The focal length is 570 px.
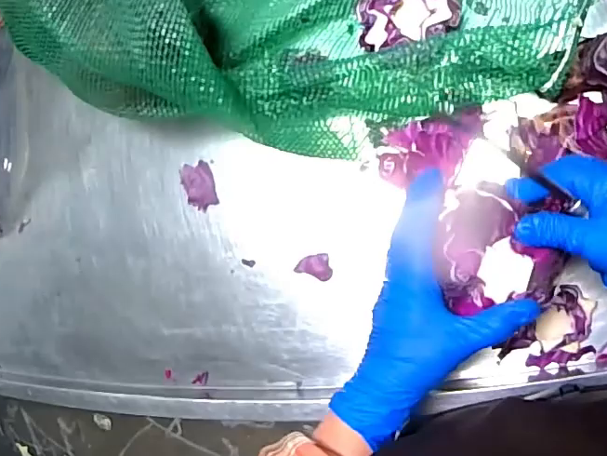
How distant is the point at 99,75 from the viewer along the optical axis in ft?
1.486

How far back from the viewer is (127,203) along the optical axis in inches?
23.66

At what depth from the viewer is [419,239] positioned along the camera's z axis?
388mm

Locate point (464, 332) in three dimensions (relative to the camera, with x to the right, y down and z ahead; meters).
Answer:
(0.100, 0.068, 0.353)

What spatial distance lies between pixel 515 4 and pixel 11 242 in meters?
0.640

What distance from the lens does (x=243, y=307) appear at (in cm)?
55.0

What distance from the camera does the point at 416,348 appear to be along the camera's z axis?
0.363 metres

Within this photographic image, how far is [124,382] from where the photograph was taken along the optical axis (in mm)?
588

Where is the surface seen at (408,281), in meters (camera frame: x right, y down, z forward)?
(0.070, 0.036, 0.382)

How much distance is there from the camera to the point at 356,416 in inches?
14.34

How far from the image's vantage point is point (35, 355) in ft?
2.033

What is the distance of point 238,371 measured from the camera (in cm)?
55.6

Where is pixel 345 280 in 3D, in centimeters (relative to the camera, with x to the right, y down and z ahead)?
(3.8, 4.7, 52.1)
